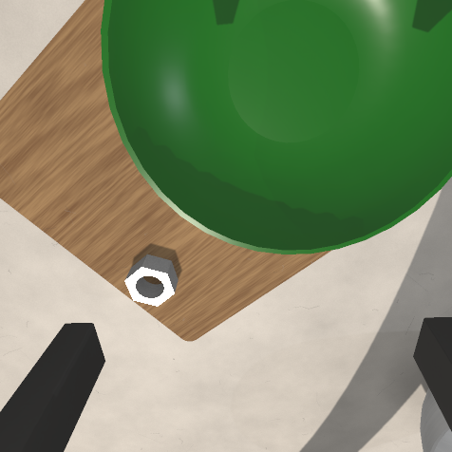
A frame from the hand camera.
- Relative to where the hand is now, is the nut left or right?
- Left
- The gripper should point straight at the spot at pixel (433, 173). How far must it move in each in-plane direction? Roughly is fine. Say it as you would aloud.
- Right ninety-eight millimetres / up ten millimetres
- Estimate how much forward motion is left before the fingertips draw even with the bowl at (302, 106). Roughly is fine. Say it as you would aloud.
- One hundred forty-eight millimetres
- from the fingertips, is the spot at pixel (447, 126) under 300 millimetres away
Yes or no?
- Yes
- how much sideways and how much vertical for the gripper to target the bowl at (302, 106)
Roughly is fine. Say it as you would aloud.
- Right twenty-nine millimetres / up thirty-nine millimetres
- What's the forward offset of the spot at pixel (433, 173) from the fingertips along the tool axis? Roughly is fine. Say it as you would aloud.
- One hundred eleven millimetres
